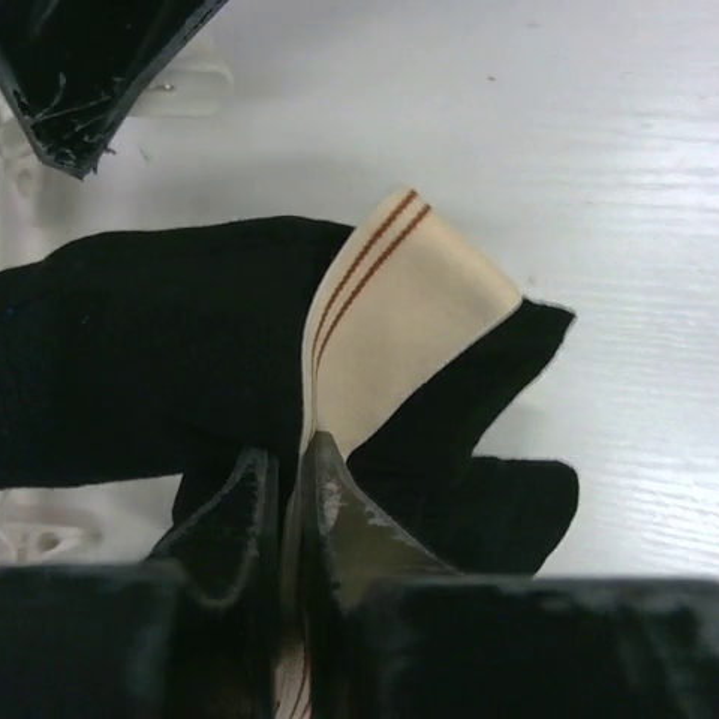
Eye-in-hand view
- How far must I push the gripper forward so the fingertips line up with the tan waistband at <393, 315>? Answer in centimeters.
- ~2.0 cm.
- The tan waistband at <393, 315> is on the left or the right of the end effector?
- Right.
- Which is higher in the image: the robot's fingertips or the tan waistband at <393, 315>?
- The tan waistband at <393, 315>.
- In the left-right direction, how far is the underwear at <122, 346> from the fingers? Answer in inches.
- Left 1.5 in.
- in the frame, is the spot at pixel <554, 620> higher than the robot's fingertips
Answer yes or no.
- No.
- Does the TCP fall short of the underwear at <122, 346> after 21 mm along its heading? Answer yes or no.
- No.
